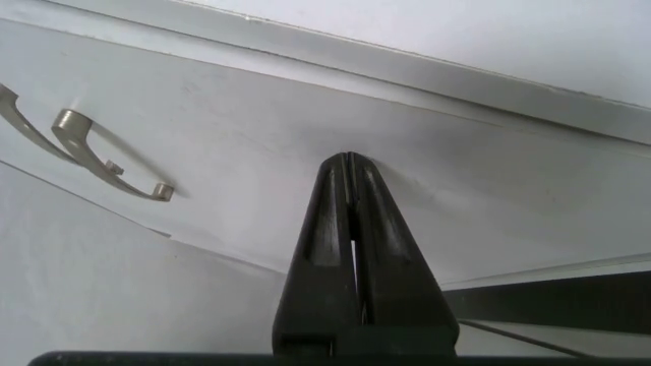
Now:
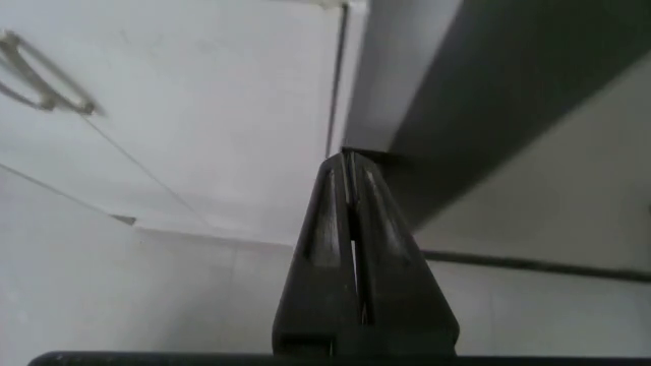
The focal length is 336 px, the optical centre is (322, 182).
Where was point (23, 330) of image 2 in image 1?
[52, 348]
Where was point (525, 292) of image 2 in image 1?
out of view
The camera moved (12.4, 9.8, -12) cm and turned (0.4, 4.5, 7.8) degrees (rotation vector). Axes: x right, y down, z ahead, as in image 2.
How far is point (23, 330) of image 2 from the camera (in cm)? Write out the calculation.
Match in image 1: (52, 348)
Lens distortion: small
Without the rotation = (52, 348) rotated by (-0.4, -4.5, -7.8) degrees = (32, 402)
Shift in y = 402 - 330 = 72 px
Pixels from centre = 402 - 182 = 220 px
Depth = (focal length * move down - pixels from centre * move ahead) / shift = (336 * 9.8 - 220 * (-12)) / 72 = (3292.8 - (-2640)) / 72 = 5932.8 / 72 = 82.4 cm
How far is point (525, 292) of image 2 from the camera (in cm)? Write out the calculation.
Match in image 1: out of view, so can't triangulate
Depth ~ 90.8 cm
